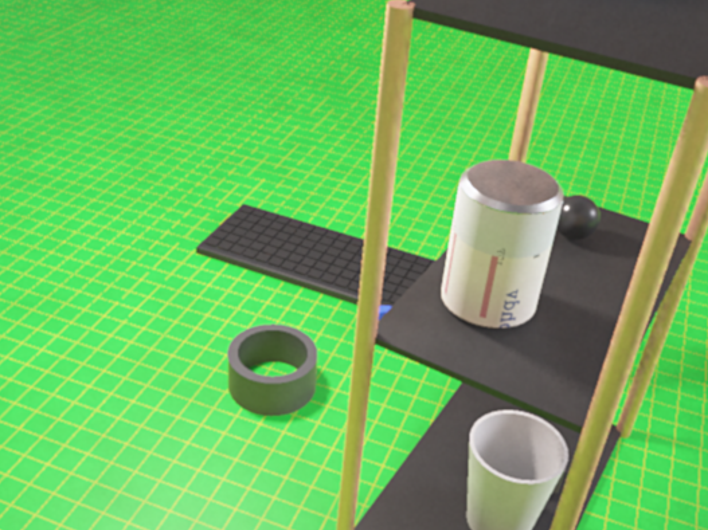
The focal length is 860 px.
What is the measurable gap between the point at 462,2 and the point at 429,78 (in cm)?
121.2

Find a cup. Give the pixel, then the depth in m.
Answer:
[515, 456], 0.811 m

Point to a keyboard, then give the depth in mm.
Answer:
[306, 255], 1141 mm

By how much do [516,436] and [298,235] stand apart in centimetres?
48.0

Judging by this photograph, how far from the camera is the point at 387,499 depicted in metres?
0.825

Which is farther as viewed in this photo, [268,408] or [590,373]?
[268,408]

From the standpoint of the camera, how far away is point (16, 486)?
81.1 cm

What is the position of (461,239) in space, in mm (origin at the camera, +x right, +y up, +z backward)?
(78, 19, -628)

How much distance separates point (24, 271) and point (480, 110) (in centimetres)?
87.5

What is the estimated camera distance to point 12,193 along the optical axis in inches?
48.80

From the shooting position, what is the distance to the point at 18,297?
1046 mm

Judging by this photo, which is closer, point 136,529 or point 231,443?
point 136,529

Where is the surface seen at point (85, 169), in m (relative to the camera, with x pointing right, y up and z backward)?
(-0.413, 0.147, -1.312)

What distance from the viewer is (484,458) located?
806mm

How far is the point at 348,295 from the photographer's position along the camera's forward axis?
42.44 inches

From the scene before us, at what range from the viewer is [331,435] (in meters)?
0.897

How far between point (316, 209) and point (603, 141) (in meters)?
0.573

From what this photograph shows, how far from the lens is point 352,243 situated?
1.167 metres

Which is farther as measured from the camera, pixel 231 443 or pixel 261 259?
pixel 261 259
